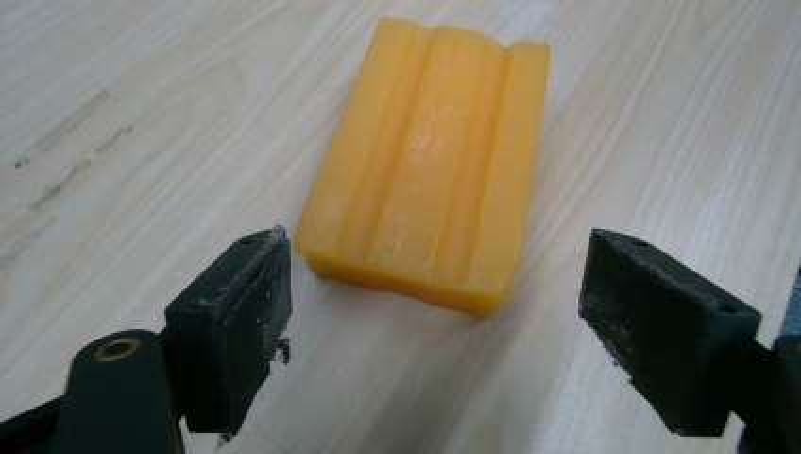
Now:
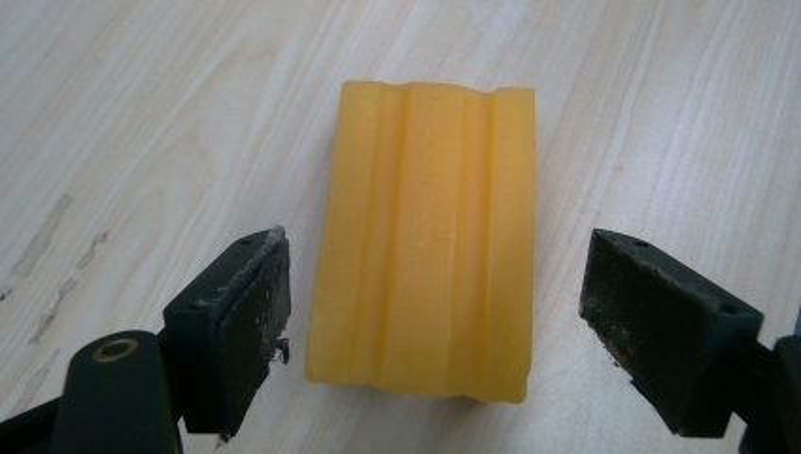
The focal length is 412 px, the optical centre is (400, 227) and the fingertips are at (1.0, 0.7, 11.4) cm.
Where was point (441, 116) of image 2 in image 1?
[462, 56]
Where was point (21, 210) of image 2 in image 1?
[61, 97]
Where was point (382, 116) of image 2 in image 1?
[407, 54]
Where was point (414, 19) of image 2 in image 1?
[450, 5]
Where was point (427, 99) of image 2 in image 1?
[452, 43]
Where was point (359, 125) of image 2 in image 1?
[385, 58]
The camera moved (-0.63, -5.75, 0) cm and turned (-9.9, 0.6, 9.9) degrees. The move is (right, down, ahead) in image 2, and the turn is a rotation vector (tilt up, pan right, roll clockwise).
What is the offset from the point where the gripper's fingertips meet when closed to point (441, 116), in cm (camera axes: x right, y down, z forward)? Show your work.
Same point in image 1: (462, 56)
Lens distortion: small
Without the rotation = (462, 56) rotated by (9.9, -0.6, -9.9) degrees = (424, -43)
Shift in y = -43 − 116 = -159 px
Pixels from centre = -43 − 227 = -270 px
Depth = (focal length × move down − pixels from centre × move ahead) ÷ shift = (412 × (-5.75) − (-270) × 0) ÷ (-159) = (-2369 − 0) ÷ (-159) = -2369 ÷ (-159) = 14.9 cm
Right of the camera = (x − centre x) × depth ÷ focal length = (441 − 400) × 14.9 ÷ 412 = 1.5 cm
Down from the camera = (y − centre y) × depth ÷ focal length = (116 − 227) × 14.9 ÷ 412 = -4.0 cm
Offset = (right, down, depth) − fingertips = (1.5, -4.0, 14.9) − (1.0, 0.7, 11.4) = (0.5, -4.7, 3.5) cm
If I closed now, would that point be between the fingertips? no
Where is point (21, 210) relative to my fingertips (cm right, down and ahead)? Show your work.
Same point in image 1: (61, 97)
Lens distortion: small
Without the rotation = (61, 97) rotated by (9.9, -0.6, -9.9) degrees = (8, 79)
Shift in y = 79 − 210 = -131 px
Pixels from centre = 79 − 227 = -148 px
Depth = (focal length × move down − pixels from centre × move ahead) ÷ shift = (412 × (-5.75) − (-148) × 0) ÷ (-131) = (-2369 − 0) ÷ (-131) = -2369 ÷ (-131) = 18.1 cm
Right of the camera ≈ -16.9 cm
Down from the camera ≈ -0.7 cm
Offset = (right, down, depth) − fingertips = (-16.9, -0.7, 18.1) − (1.0, 0.7, 11.4) = (-17.9, -1.4, 6.7) cm
If I closed now, would that point be between the fingertips? no
